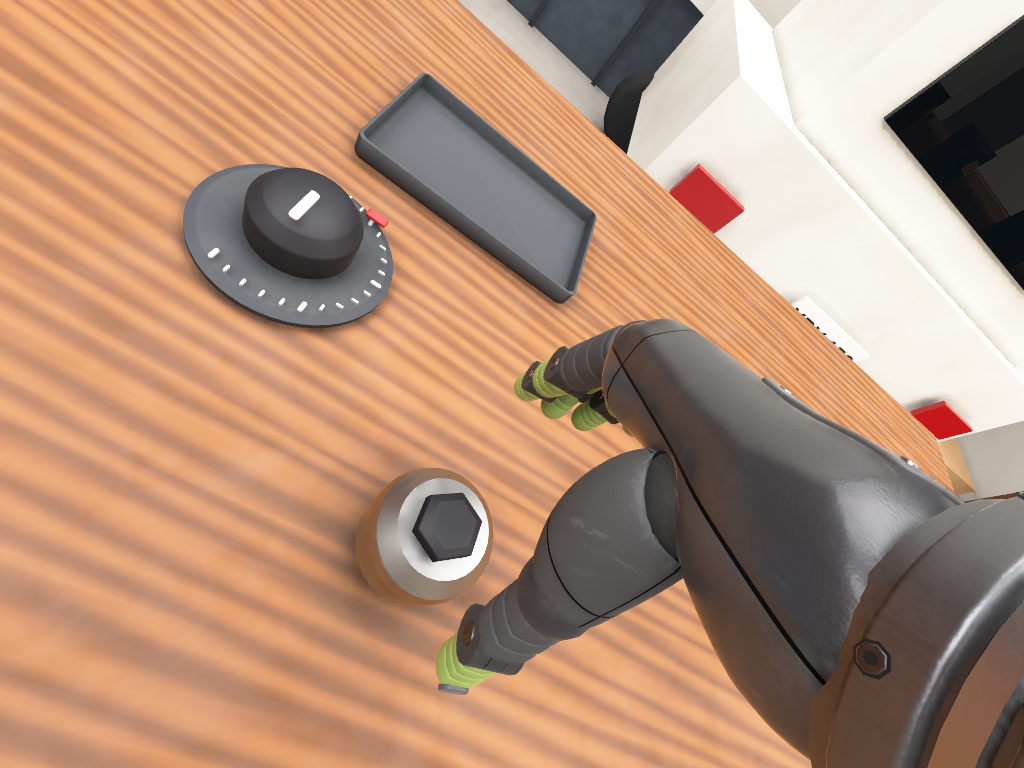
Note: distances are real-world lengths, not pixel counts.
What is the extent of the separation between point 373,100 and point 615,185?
319 mm

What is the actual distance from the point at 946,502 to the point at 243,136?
40.5cm

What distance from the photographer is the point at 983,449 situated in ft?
11.945

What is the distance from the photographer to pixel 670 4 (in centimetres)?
240.5

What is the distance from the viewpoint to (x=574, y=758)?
272 mm

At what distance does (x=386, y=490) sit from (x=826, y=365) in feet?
2.519

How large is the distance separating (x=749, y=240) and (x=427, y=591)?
5.857ft

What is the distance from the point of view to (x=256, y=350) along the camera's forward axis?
0.268 m

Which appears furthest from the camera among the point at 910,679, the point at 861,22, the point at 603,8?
the point at 603,8

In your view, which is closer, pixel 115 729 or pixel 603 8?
pixel 115 729

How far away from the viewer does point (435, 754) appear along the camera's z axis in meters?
0.235

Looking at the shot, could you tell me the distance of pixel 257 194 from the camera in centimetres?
26.4

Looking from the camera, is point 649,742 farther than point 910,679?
Yes

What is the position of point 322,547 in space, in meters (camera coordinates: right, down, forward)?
(-0.100, 0.086, 0.245)

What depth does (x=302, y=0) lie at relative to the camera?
1.363 ft

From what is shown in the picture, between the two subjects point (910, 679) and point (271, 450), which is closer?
point (910, 679)

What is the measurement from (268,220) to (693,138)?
5.038 feet

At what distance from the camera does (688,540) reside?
0.081 meters

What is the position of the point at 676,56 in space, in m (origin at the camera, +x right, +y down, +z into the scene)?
(0.737, -1.466, 2.076)

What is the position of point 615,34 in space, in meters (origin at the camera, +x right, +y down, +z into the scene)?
(0.572, -1.931, 2.562)

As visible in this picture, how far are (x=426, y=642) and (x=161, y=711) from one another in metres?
0.116

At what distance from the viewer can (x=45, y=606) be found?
183mm

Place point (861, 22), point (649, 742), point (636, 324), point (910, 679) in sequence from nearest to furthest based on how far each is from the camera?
1. point (910, 679)
2. point (636, 324)
3. point (649, 742)
4. point (861, 22)
